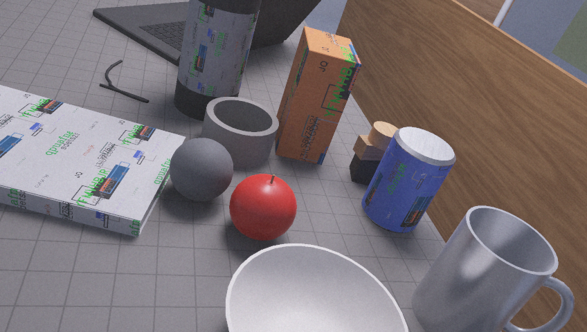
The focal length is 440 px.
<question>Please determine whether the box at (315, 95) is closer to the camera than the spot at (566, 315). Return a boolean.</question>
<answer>False</answer>
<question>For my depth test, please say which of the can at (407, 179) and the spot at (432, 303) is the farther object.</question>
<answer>The can at (407, 179).</answer>
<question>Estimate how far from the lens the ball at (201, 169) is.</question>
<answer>Around 435 mm.</answer>
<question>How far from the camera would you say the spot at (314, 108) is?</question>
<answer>Around 556 mm.</answer>
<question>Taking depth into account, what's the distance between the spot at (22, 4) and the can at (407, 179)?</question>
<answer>Around 699 mm.</answer>
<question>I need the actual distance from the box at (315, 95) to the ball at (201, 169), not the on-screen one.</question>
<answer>Around 185 mm.</answer>
